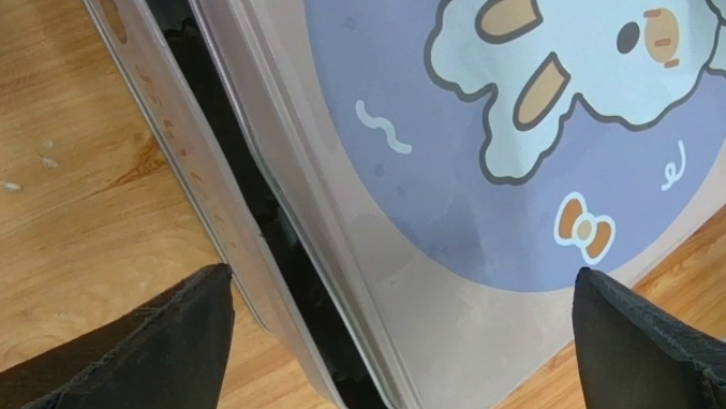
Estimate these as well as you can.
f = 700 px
Question: What's the as-the-crow-flies distance from the lid at x=484, y=49 to pixel x=173, y=119?
Answer: approximately 2.8 inches

Question: Please tell me the depth of the lid at x=484, y=49 as seen from the camera.
Answer: approximately 6.1 inches

Question: Pixel x=694, y=259 is how far from pixel x=65, y=251?
Answer: approximately 10.5 inches

Question: Depth of pixel x=133, y=47 from the viewer?
Answer: approximately 6.1 inches

Question: Where along the depth axis is pixel x=65, y=251, counting from the camera?
Answer: approximately 7.5 inches

Question: Let me know whether pixel x=173, y=119 is farther from the camera than 3.3 inches. Write 1 for yes and 0 for no.
Answer: 1

